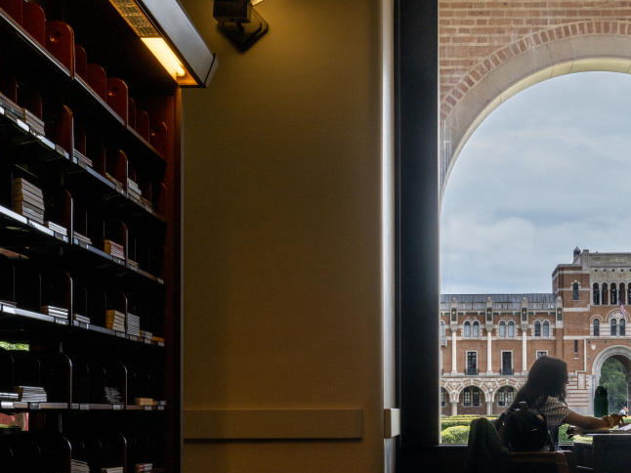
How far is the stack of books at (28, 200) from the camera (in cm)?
288.7
